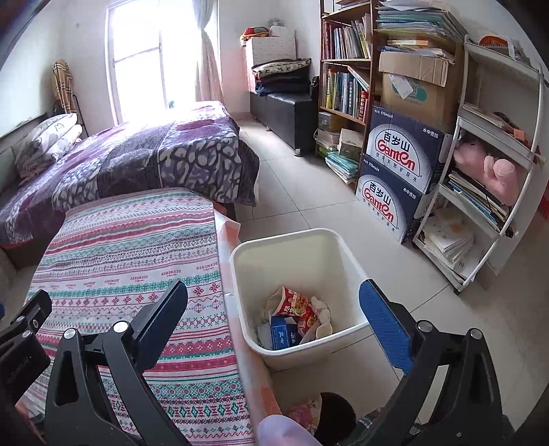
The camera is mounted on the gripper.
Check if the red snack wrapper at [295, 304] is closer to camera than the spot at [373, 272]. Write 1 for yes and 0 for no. 1
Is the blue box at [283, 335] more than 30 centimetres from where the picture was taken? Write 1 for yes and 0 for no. 1
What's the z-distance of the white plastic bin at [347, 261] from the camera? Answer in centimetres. roughly 38.6 centimetres
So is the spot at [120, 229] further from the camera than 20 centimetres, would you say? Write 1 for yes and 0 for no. 1
